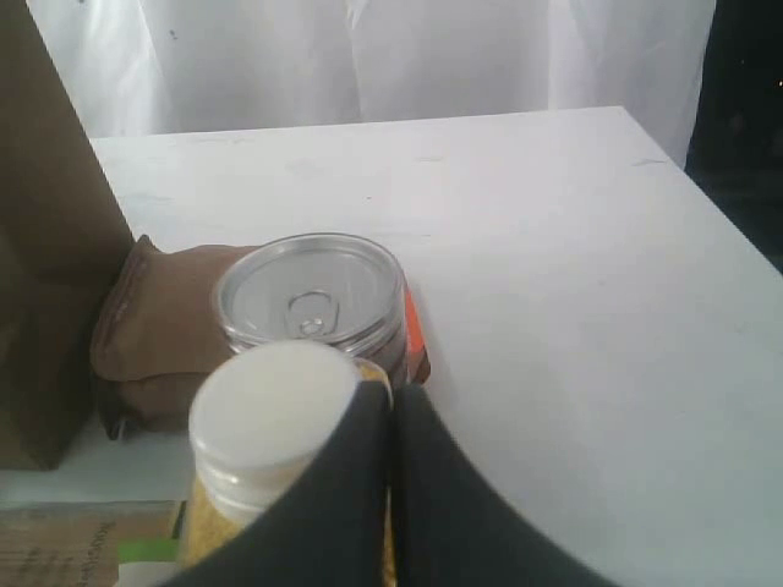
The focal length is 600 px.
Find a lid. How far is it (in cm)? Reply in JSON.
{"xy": [327, 287], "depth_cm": 22.6}
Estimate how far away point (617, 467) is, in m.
0.288
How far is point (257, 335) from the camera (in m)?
0.205
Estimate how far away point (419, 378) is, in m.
0.334
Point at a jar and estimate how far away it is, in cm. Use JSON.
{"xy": [264, 412], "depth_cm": 12.1}
